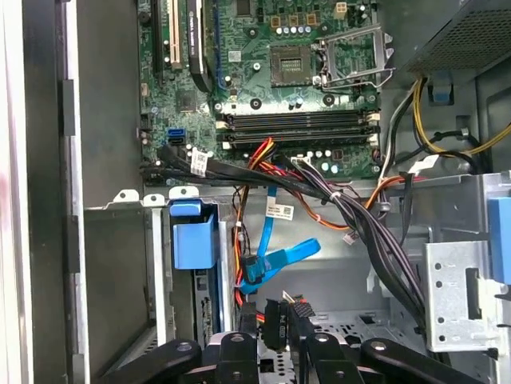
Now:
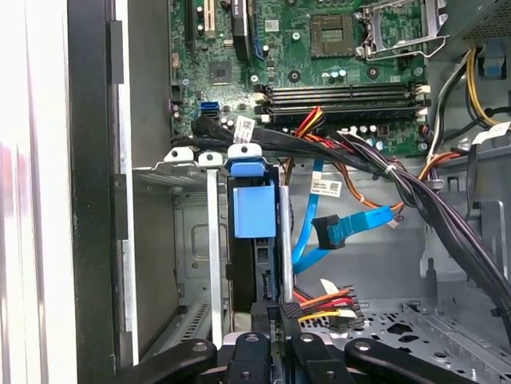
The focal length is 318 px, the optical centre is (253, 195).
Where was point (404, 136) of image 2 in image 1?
[358, 159]
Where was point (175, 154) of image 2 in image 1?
[123, 196]
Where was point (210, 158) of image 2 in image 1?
[154, 198]
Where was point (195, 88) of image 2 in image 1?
[163, 115]
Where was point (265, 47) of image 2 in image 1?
[227, 78]
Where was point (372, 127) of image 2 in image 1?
[327, 152]
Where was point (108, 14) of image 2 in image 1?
[61, 74]
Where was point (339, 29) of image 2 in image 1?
[297, 59]
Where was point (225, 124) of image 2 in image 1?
[190, 150]
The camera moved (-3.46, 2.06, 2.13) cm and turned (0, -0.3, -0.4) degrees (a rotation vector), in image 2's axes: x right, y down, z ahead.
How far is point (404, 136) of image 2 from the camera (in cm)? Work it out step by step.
Same point in image 1: (358, 159)
Lens distortion: small
Corrected for the turn = (358, 159) rotated by (0, 0.3, 0.4) degrees = (360, 160)
Shift in x = 360 − 404 = -44 px
Pixels from centre = 360 − 253 = 107 px
Depth = (focal length × move right − pixels from centre × move ahead) ÷ shift = (318 × (-3.46) − 107 × 2.13) ÷ (-44) = (-1100.28 − 227.91) ÷ (-44) = -1328.19 ÷ (-44) = 30.2 cm
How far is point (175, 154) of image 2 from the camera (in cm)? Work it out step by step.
Same point in image 1: (123, 196)
Lens distortion: small
Corrected for the turn = (123, 196) rotated by (0, 0.3, 0.4) degrees = (125, 195)
Shift in x = 125 − 175 = -50 px
Pixels from centre = 125 − 253 = -128 px
Depth = (focal length × move right − pixels from centre × move ahead) ÷ shift = (318 × (-3.46) − (-128) × 2.13) ÷ (-50) = (-1100.28 − (-272.64)) ÷ (-50) = -827.64 ÷ (-50) = 16.6 cm
